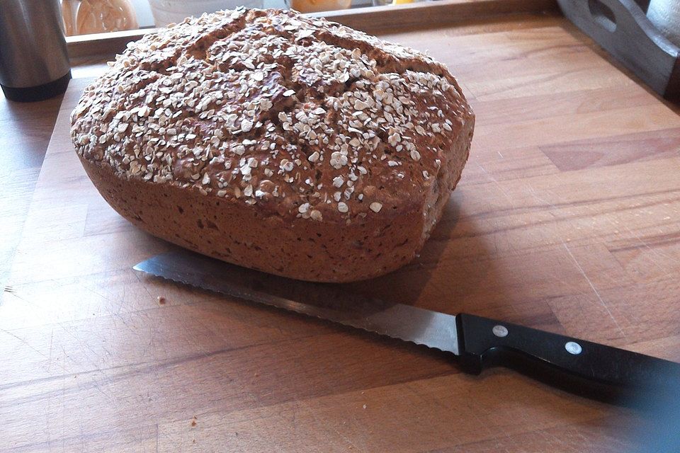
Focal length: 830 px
In the real world, the longest dimension of the crusty bread at (x=278, y=142) is about 9 inches.
Side to side, the width of the crusty bread at (x=278, y=142) is about 6 inches.
Tip to tip, the serrated blade at (x=309, y=299) measures about 8 inches.
The distance between the camera and the crusty bread at (x=278, y=142) comes out to 19 inches.
